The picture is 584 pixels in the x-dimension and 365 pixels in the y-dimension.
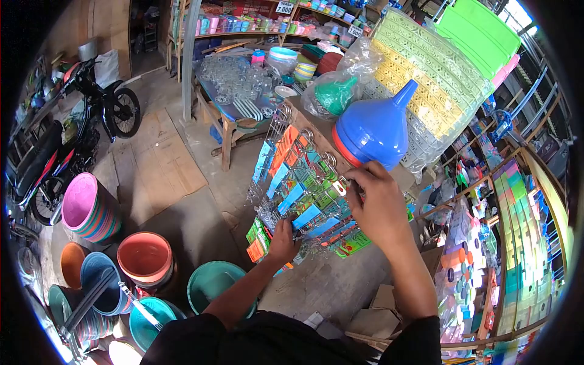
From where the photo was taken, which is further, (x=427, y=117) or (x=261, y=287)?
(x=261, y=287)

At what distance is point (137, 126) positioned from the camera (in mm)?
1343

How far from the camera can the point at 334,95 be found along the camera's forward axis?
32.6cm

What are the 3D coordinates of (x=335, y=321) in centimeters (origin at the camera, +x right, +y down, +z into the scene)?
(33.8, 110.6, 119.4)

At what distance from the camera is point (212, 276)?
2.982ft

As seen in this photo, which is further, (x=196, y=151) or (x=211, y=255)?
(x=196, y=151)

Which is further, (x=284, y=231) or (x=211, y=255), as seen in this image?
(x=211, y=255)

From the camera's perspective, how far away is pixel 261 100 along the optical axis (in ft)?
4.425

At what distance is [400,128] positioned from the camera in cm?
28.1

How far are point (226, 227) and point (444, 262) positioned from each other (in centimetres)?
178.1

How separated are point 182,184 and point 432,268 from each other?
7.584ft

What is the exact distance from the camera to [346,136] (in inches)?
12.09

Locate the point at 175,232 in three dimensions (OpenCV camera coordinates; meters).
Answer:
(-0.865, 0.350, 1.154)

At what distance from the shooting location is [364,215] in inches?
9.67

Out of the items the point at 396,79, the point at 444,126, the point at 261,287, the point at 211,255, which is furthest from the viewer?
the point at 211,255

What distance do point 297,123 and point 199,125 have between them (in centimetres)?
170.2

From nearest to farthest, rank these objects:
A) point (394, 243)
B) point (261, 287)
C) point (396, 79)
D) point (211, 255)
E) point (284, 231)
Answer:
point (394, 243) → point (396, 79) → point (261, 287) → point (284, 231) → point (211, 255)

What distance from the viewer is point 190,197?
4.323 ft

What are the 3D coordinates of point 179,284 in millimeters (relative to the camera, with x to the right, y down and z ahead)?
(-786, 690, 984)

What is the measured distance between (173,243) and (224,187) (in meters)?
0.638

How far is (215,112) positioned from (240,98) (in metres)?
0.415

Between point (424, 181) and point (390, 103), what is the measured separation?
28.6 cm

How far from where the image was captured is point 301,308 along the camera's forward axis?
4.037ft
